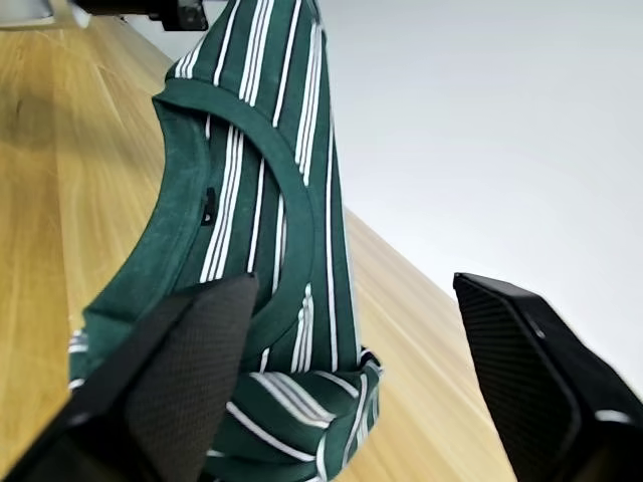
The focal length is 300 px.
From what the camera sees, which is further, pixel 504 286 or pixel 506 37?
pixel 506 37

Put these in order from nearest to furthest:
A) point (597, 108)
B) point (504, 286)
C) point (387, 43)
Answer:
point (504, 286) → point (597, 108) → point (387, 43)

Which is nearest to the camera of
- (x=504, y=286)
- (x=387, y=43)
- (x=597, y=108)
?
(x=504, y=286)

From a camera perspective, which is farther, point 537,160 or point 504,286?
point 537,160

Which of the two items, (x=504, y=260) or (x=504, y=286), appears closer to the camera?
(x=504, y=286)

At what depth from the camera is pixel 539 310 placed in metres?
0.07

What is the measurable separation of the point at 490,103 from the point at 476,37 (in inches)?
5.47

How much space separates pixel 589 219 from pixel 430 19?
1.680 ft

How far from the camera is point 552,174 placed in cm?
54.6

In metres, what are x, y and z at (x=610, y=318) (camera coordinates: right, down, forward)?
(0.481, 0.104, 0.516)

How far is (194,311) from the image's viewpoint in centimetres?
6.7

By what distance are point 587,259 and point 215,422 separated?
0.66 metres

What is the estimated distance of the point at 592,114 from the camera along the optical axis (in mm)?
509

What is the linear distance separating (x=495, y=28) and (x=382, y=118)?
261mm

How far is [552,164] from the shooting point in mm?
545

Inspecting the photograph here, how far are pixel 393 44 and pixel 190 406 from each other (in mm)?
826

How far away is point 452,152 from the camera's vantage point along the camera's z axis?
0.63 m

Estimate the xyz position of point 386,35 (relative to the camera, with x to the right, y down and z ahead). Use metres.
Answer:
(0.132, -0.507, 0.696)

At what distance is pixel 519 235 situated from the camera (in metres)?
0.58

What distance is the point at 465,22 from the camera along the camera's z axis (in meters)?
0.61

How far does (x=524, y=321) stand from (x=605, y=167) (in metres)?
0.63

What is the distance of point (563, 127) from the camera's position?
1.747ft

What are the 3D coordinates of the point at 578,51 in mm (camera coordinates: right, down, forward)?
(431, -356, 516)
